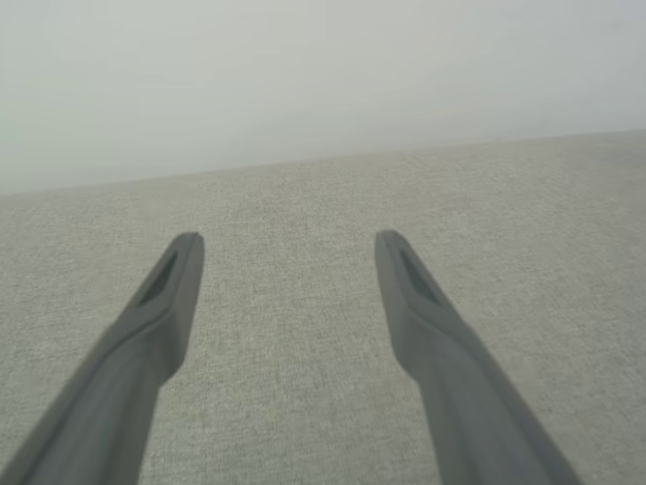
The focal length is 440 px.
In the actual world, point column 2, row 250 is how far from point column 357, row 3 in inches?
17.5
In the actual world, point column 326, row 436 is how far from point column 35, row 171 in inches?
22.3
In the actual world, point column 496, row 99 is how far from point column 22, row 215 in inches?
22.9
Say whether point column 496, row 99 sits closer to the lens than point column 2, row 250 does. True or false?
False
How far back from the lens is point column 357, row 3 in inches?
19.7
How far away from the viewer does point column 35, row 171 sit in inches?
22.0
Point column 22, row 215 or point column 214, row 396: which one is nearer the camera?
point column 214, row 396
Looking at this photo, what's the depth of point column 326, row 436 in inches?
7.1
